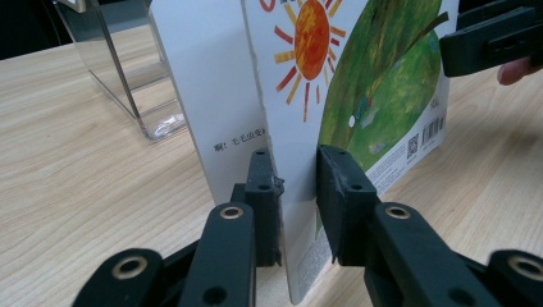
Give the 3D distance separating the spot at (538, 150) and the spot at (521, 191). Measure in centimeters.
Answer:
I get 5.5 cm.
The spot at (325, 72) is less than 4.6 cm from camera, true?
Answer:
Nope
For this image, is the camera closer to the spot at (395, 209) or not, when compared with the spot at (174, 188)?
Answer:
Yep
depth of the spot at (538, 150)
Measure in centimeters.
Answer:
The depth is 21.4 cm.
